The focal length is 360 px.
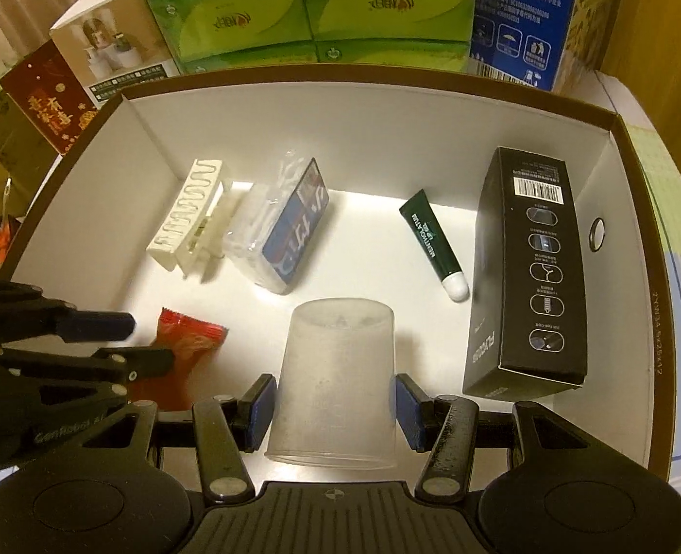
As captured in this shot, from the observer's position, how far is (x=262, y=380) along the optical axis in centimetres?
12.7

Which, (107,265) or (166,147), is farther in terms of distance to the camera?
(166,147)

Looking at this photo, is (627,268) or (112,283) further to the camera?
(112,283)

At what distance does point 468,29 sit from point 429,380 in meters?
0.269

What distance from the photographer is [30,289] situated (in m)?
0.149

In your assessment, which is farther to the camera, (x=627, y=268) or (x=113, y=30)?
(x=113, y=30)

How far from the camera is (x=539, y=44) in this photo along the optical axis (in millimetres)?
220

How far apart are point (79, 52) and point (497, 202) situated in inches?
15.90

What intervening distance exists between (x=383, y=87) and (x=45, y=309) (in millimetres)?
219

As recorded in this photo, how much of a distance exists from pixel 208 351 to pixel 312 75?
18.9cm

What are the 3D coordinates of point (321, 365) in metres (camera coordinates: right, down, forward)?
(-0.007, 0.032, 0.131)

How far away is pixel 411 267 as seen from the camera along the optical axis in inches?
9.71

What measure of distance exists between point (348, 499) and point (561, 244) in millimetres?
156

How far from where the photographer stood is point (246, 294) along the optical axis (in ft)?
0.831

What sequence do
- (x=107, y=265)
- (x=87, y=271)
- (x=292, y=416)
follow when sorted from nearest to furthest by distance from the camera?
(x=292, y=416)
(x=87, y=271)
(x=107, y=265)

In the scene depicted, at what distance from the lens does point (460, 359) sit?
0.215 meters

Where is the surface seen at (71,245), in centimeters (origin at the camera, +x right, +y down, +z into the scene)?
(-19.2, -2.5, 20.7)

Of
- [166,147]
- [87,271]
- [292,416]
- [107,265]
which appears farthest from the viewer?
[166,147]

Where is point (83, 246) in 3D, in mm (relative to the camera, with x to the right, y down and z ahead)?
(-189, -25, 219)

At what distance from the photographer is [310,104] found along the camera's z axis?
0.676ft

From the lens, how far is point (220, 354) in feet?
0.768

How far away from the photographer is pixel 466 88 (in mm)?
169
